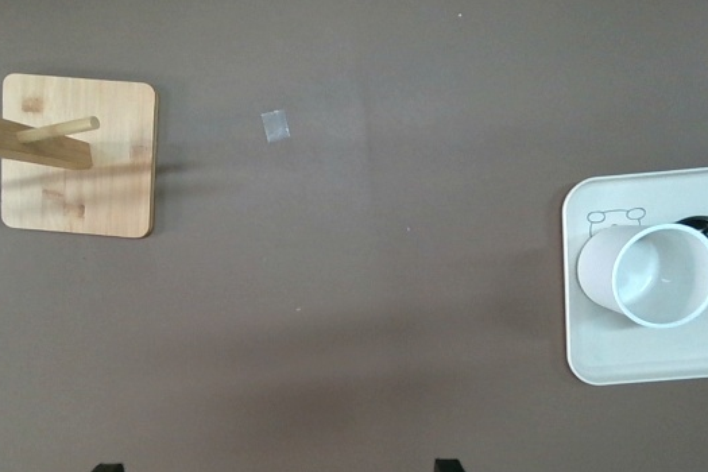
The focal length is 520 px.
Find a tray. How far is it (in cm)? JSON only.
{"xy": [610, 349], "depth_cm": 55.3}
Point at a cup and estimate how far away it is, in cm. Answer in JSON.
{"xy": [654, 275], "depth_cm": 54.7}
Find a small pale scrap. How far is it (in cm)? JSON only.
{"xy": [277, 128], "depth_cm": 54.3}
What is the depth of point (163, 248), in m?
0.562
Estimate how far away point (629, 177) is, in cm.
53.3
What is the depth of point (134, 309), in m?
0.570
